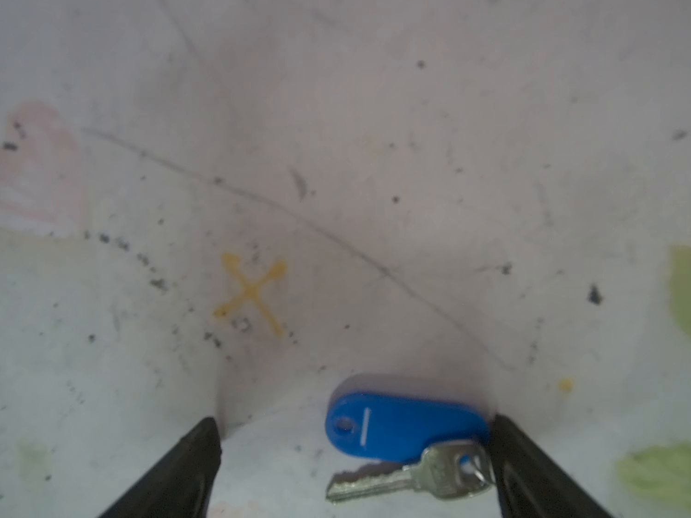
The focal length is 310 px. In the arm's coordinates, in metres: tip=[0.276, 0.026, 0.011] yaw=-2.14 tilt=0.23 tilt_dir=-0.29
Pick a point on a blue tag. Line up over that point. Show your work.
Blue tag: at (376, 426)
Going straight down, the gripper lands at: (349, 433)
Gap right in the image ≈ 0.008 m
Gap up in the image ≈ 0.003 m
Image right, in the arm's axes = (cos(yaw), sin(yaw)) = (cos(-2.14), sin(-2.14)) = (-0.539, -0.842)
Image up, in the arm's axes = (-sin(yaw), cos(yaw)) = (0.842, -0.539)
Move = gap right × image right + gap up × image up = 0.008 × (-0.539, -0.842) + 0.003 × (0.842, -0.539) = (-0.002, -0.008) m
Target = tip + move = (0.276, 0.026) + (-0.002, -0.008) = (0.274, 0.018) m
Length of the move = √((-0.002)² + (-0.008)²) = 0.008 m
Lined up to begin with (within 0.02 m)? 0.008 < 0.02, so yes
